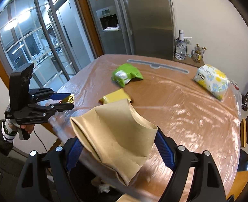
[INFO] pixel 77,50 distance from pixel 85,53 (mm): 278
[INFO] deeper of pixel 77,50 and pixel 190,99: pixel 77,50
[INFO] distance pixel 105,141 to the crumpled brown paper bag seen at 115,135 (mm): 12
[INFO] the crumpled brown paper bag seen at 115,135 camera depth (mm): 94
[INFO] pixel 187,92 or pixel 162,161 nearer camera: pixel 162,161
